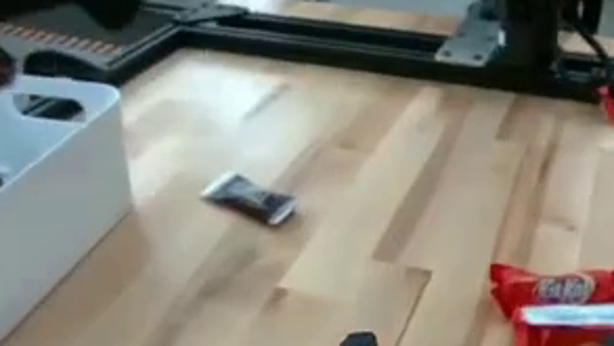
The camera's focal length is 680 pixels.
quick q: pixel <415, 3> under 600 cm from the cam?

Yes

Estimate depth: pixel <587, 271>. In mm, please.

Roughly 370 mm from the viewpoint.

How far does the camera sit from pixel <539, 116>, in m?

Roughly 0.590 m from the viewpoint.

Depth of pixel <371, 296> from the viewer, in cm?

Somewhere near 40.6 cm.

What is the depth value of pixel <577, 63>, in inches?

Approximately 25.0 in.

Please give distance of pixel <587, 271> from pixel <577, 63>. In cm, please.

roughly 32.6 cm

